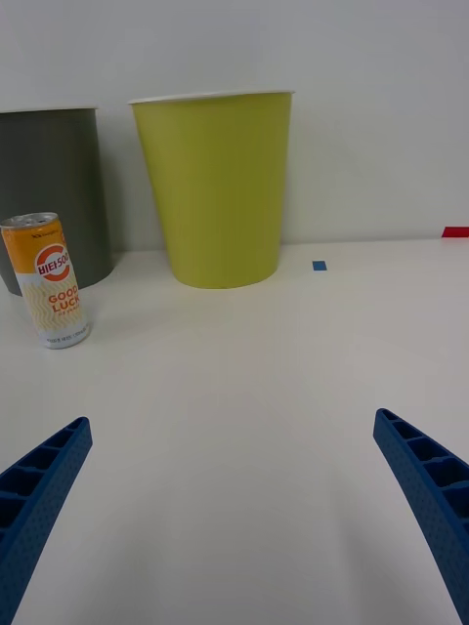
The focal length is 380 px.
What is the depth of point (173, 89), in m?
0.559
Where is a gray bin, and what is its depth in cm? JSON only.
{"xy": [59, 161], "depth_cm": 46.9}
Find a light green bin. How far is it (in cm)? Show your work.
Location: (219, 181)
Opposite edges: (210, 94), (218, 287)
Size in the image = √((218 - 210)² + (287 - 94)²) = 193 px
Real size ≈ 22.8 cm
Distance from the camera = focal length · real size / size in the image = 380 · 22.8 / 193 = 44.9 cm
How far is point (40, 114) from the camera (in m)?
0.433
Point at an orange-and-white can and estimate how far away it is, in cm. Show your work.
Location: (38, 252)
Opposite edges: (26, 214), (70, 345)
Size in the image = √((70 - 26)² + (345 - 214)²) = 138 px
Real size ≈ 14.0 cm
Distance from the camera = focal length · real size / size in the image = 380 · 14.0 / 138 = 38.6 cm
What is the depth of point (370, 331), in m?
0.403
